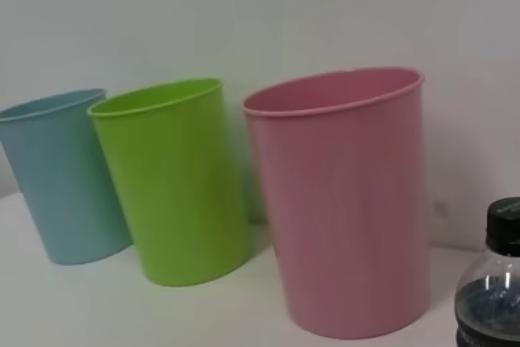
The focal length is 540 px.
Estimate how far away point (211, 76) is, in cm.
71.2
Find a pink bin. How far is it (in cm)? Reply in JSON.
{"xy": [341, 205], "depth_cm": 44.6}
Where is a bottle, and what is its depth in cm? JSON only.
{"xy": [519, 320], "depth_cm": 29.0}
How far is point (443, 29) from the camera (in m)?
0.526
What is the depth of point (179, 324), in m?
0.580
